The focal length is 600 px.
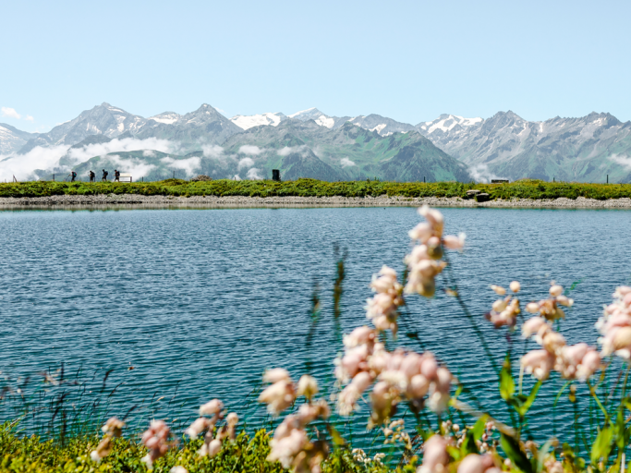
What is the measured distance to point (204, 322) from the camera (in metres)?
25.9

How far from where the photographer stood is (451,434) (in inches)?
254

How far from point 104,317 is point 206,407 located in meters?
22.1

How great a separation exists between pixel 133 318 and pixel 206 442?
20.2 metres

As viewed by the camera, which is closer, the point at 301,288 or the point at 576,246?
the point at 301,288

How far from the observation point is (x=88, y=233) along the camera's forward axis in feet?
242

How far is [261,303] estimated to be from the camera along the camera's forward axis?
3034cm

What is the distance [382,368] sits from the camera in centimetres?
386

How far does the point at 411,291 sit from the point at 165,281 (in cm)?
3500

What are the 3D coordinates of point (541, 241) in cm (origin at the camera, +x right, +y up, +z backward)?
(2431, -55, -6424)

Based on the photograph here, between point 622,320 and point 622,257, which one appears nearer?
point 622,320

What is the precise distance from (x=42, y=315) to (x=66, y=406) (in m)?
12.6

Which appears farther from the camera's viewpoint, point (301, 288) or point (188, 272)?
point (188, 272)

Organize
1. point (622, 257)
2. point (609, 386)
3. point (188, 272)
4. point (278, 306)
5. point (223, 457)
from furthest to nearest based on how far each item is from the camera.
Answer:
point (622, 257)
point (188, 272)
point (278, 306)
point (609, 386)
point (223, 457)

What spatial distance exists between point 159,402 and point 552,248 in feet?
163

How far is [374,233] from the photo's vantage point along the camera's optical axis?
7631 cm

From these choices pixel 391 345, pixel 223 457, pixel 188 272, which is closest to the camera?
pixel 223 457

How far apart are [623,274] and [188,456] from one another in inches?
1507

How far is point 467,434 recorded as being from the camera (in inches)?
179

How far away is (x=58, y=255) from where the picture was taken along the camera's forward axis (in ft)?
165

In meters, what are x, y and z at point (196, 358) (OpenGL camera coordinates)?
(-4.03, -4.14, -20.38)

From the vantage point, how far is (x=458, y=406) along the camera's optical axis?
153 inches

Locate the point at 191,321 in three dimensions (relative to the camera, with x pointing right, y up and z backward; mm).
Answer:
(-5348, -3697, -26025)
